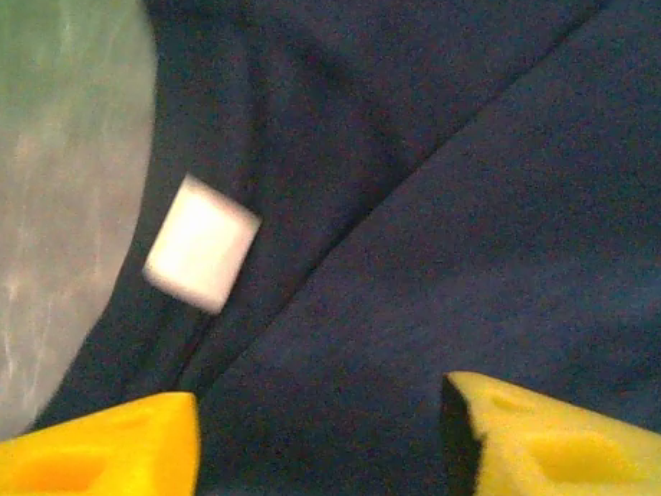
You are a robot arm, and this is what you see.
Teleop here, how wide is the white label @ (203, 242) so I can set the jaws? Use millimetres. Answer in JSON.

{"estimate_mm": 24}

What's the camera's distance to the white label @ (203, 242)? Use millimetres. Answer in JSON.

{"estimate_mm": 153}

